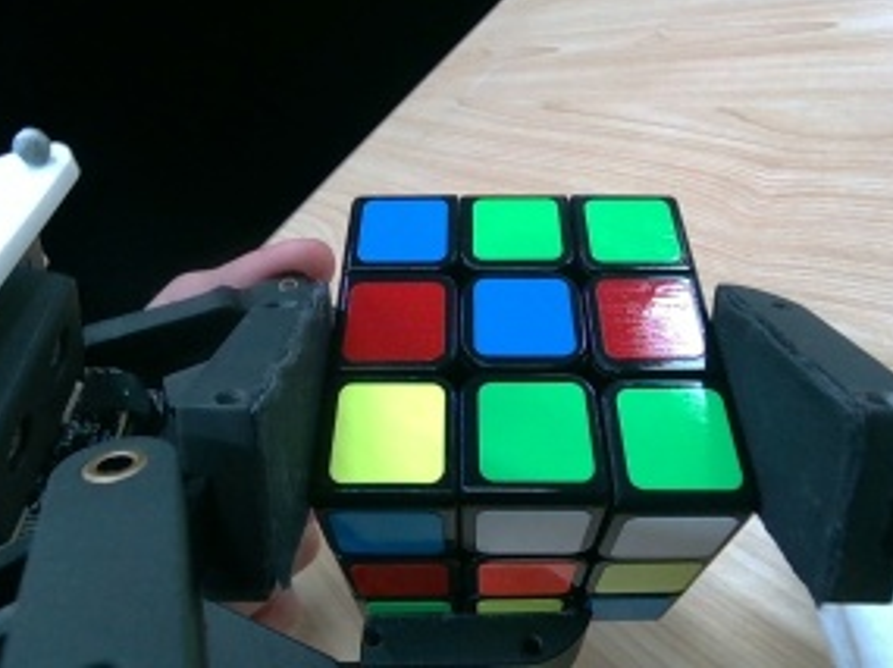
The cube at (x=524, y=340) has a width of 54 millimeters.
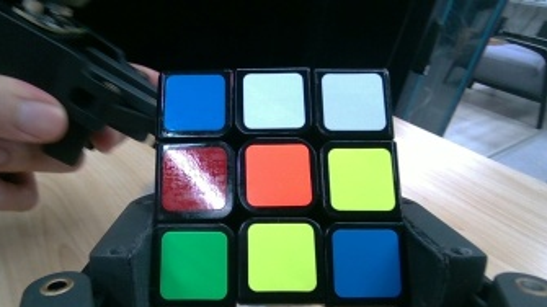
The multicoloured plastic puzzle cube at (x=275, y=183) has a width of 59 millimeters.
